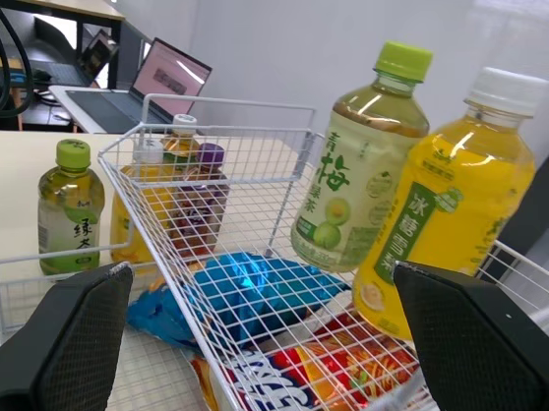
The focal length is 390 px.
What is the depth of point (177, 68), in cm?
119.1
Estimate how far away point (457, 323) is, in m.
0.075
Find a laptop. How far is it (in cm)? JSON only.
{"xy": [169, 71], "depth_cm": 120.7}
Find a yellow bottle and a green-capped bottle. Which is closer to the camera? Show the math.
Yellow bottle: at (468, 172), depth ~ 18.4 cm
Green-capped bottle: at (377, 120), depth ~ 22.8 cm
Compare the depths: 18.4 < 22.8
Answer: yellow bottle
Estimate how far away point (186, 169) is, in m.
0.417
